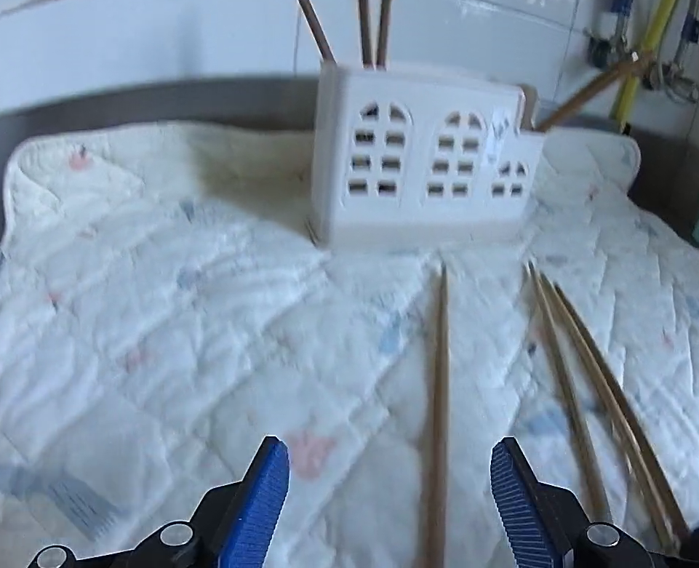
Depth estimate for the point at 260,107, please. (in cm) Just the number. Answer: 41.4
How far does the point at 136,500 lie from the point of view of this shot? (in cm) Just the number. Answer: 16.2
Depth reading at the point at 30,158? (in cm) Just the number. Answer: 34.6
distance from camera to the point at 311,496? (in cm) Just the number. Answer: 17.6
